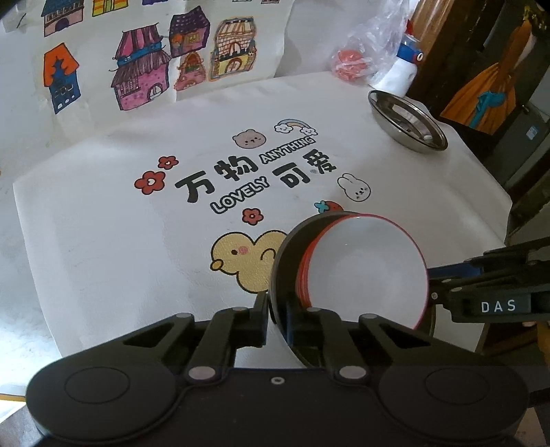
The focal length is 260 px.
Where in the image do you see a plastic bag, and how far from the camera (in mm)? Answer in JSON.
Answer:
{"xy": [367, 44], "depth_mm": 379}

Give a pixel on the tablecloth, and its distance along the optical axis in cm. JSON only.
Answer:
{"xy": [103, 223], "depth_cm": 19.5}

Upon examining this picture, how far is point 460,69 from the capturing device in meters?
0.56

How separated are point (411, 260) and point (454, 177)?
1.084 ft

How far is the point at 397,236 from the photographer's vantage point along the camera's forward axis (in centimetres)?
16.0

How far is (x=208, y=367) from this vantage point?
0.198 ft

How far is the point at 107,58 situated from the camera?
188 millimetres

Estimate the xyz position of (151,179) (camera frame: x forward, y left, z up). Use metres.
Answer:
(0.232, 0.126, 0.057)

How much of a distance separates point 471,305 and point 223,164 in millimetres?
253

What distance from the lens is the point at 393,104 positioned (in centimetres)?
41.1

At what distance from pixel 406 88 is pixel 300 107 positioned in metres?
0.32

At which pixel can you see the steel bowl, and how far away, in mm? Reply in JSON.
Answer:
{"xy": [284, 254], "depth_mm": 154}

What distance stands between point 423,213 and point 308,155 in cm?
16.7

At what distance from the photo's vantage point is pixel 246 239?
22.1 centimetres

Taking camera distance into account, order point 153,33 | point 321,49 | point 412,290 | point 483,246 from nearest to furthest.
point 412,290 < point 153,33 < point 483,246 < point 321,49

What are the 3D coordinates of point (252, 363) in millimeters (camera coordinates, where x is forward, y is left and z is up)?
(169, 18, -91)

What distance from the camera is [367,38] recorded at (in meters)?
0.37

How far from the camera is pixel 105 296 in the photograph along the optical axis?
16.6cm

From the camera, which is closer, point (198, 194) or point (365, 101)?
point (198, 194)

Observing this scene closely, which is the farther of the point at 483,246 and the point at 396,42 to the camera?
the point at 396,42
